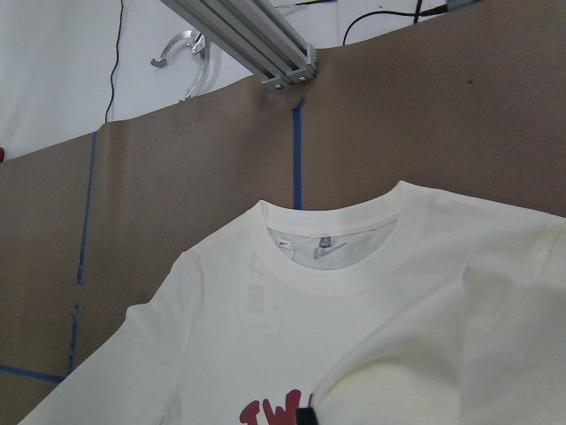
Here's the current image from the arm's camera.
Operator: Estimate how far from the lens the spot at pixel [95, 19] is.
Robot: about 979 millimeters
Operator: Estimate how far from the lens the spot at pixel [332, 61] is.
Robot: about 463 millimeters
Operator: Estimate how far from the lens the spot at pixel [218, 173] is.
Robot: about 524 millimeters
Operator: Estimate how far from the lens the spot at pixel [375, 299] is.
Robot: about 385 millimeters
